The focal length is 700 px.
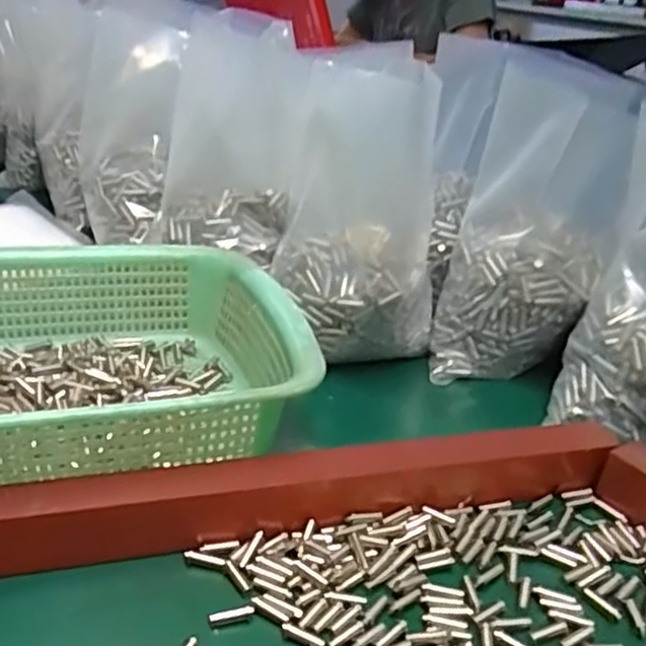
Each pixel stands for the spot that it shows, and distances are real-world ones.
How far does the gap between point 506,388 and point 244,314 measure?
211 mm

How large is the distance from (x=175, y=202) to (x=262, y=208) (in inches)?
3.10

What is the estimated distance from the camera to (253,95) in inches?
20.87

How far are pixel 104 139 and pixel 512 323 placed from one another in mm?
444

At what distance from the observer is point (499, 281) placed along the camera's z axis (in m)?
0.522

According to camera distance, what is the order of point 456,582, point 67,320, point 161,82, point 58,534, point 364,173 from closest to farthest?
point 58,534, point 456,582, point 67,320, point 364,173, point 161,82

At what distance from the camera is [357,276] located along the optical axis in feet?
1.676

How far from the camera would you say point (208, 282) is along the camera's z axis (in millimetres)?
546

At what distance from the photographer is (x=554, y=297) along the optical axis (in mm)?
514

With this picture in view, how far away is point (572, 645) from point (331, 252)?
313mm

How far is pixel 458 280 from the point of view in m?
0.558

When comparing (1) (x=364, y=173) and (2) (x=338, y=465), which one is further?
(1) (x=364, y=173)

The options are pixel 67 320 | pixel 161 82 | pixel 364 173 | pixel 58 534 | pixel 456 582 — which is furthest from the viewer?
pixel 161 82

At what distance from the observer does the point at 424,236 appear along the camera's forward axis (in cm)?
53.5

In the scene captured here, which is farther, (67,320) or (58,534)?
(67,320)

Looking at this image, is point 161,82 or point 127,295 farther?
point 161,82

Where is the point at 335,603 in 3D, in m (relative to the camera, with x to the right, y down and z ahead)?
(0.006, 0.137, 0.333)

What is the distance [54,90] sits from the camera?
76.4 centimetres

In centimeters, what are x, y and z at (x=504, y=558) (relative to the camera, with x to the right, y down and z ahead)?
(9.7, 12.7, 37.6)

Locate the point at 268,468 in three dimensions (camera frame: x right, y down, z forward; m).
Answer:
(-0.029, 0.077, 0.368)

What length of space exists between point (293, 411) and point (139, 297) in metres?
0.149

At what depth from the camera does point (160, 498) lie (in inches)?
13.36

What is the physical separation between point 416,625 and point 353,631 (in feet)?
0.101
